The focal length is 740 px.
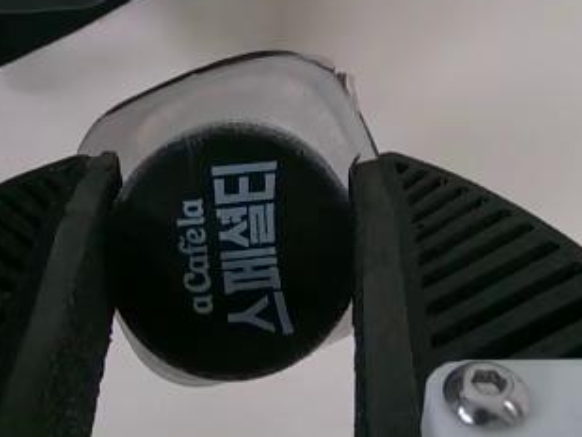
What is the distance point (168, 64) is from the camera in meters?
0.350

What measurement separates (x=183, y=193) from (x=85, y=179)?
1.6 cm

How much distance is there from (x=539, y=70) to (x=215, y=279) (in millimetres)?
293

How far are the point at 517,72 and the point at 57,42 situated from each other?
22.3cm

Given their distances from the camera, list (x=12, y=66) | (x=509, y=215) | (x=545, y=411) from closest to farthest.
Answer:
(x=545, y=411) → (x=509, y=215) → (x=12, y=66)

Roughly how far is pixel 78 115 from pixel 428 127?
0.168 m

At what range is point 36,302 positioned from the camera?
3.38 inches

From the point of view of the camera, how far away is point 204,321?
0.366ft

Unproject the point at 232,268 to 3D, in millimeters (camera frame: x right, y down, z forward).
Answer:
(-8, 7, 109)

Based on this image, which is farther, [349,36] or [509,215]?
[349,36]

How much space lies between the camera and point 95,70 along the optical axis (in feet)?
1.142

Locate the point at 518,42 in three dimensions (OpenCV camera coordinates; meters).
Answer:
(0.112, -0.087, 0.356)

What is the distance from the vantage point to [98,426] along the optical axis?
0.353 m

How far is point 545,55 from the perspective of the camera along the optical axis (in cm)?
35.7

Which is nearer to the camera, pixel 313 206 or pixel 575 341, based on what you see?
pixel 575 341

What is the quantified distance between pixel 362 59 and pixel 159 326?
264 mm

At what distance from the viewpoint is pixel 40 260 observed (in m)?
0.093

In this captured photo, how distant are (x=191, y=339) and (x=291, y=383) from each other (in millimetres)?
252

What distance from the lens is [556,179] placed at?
0.360 m

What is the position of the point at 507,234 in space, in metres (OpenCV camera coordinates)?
(0.028, 0.002, 0.095)

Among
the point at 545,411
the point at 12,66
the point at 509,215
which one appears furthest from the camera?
the point at 12,66

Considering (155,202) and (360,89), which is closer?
(155,202)

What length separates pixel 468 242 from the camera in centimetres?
9.4
